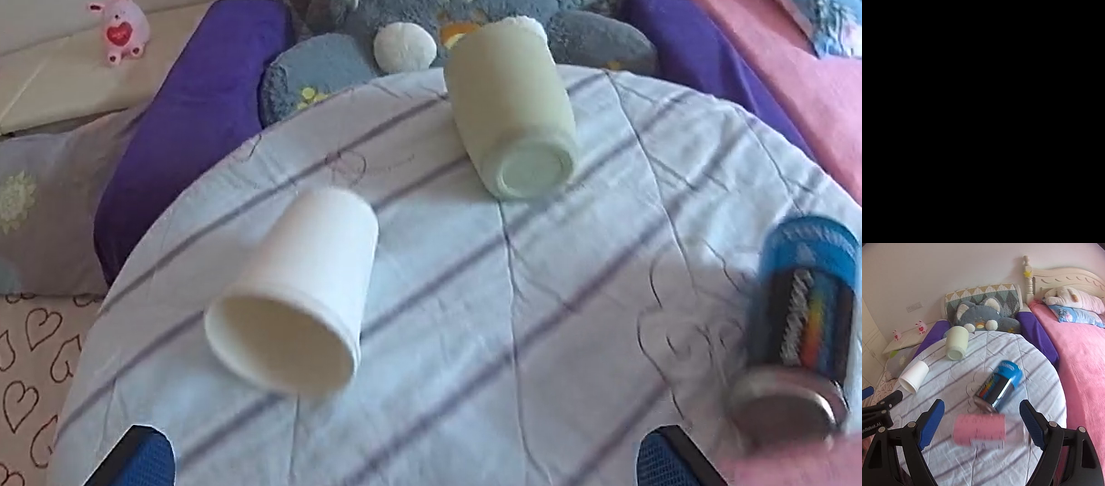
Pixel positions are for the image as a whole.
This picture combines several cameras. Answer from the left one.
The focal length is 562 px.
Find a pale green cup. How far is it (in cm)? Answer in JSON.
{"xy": [510, 116], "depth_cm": 31.2}
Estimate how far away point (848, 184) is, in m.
0.553
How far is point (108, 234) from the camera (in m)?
0.604
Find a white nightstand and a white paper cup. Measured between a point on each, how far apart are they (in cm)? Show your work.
White nightstand: pixel (50, 88), depth ≈ 103.3 cm
White paper cup: pixel (295, 298), depth ≈ 22.4 cm
Gap across the image ≈ 85.2 cm
Depth gap = 103.3 - 22.4 = 80.9 cm
Total distance = √(gap across the image² + depth gap²) = √(85.2² + 80.9²) = 117.5 cm
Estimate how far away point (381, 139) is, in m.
0.393
